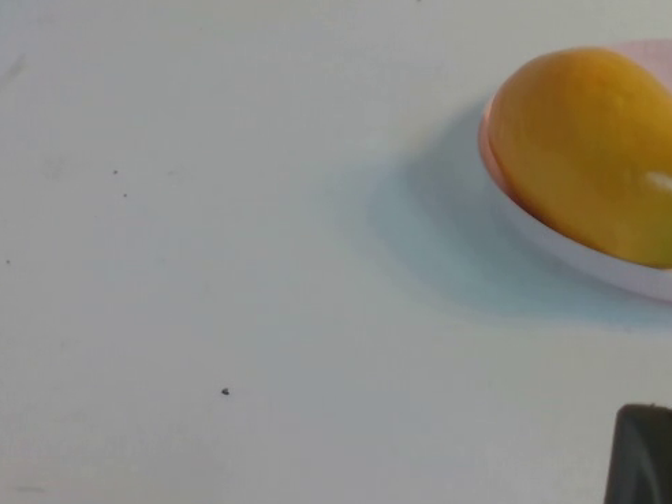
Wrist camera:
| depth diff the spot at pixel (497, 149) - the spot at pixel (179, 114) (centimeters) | -10.3 |
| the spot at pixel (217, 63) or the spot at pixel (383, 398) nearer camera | spot at pixel (383, 398) |
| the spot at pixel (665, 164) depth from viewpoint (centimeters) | 27.2 |
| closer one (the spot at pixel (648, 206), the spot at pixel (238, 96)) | spot at pixel (648, 206) |
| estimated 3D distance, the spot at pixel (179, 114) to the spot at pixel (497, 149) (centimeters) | 18.0 |
